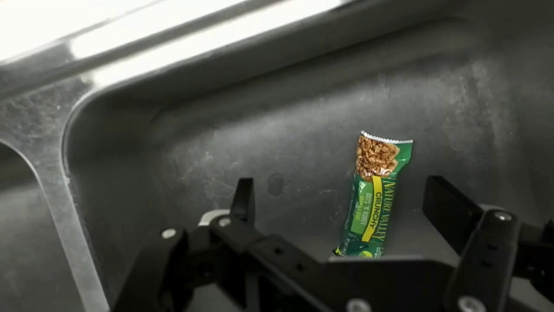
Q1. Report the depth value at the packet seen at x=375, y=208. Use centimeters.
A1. It's 30.3 centimeters away.

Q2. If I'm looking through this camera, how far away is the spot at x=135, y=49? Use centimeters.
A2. 21.7 centimeters or so.

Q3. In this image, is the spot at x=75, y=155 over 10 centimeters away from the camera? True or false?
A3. true

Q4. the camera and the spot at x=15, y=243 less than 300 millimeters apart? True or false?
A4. false

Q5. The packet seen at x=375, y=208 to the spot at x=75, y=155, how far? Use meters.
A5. Close to 0.261 meters.

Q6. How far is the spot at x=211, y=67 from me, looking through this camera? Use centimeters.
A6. Looks like 23.7 centimeters.

